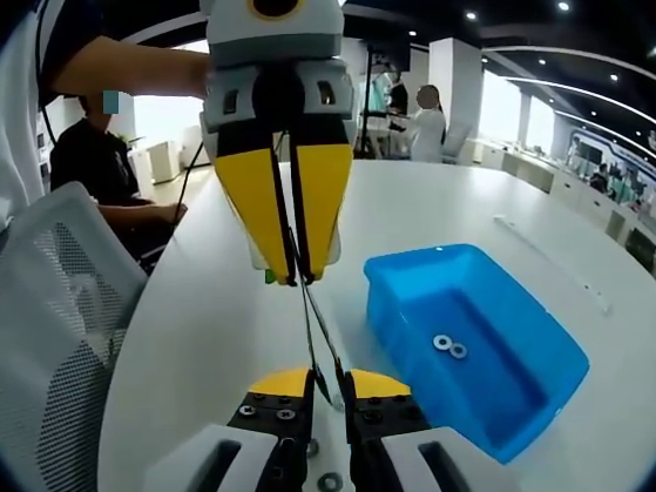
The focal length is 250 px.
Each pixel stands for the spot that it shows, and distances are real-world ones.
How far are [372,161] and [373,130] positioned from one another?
153.3cm

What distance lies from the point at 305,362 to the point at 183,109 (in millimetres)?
4515

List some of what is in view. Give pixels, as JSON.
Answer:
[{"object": "mesh chair", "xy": [34, 324]}]

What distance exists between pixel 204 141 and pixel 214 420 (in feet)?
0.54

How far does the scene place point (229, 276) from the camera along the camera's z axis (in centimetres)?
25.2

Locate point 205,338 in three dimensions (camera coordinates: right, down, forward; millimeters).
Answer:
(-102, 76, 179)

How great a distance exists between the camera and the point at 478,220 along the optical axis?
15.65 inches

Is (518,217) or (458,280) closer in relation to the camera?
(458,280)

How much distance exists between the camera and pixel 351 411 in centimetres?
7.1

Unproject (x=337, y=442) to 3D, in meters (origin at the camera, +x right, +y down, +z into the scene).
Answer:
(0.005, 0.117, 0.115)

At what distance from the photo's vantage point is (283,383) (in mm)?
86

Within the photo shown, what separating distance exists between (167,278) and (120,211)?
52.9cm

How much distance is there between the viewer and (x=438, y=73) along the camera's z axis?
10.113ft

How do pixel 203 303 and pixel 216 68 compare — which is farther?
pixel 203 303

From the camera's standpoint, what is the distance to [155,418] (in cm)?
10.9

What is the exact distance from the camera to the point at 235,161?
87 mm

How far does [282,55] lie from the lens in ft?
0.37

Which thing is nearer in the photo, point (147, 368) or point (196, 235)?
point (147, 368)
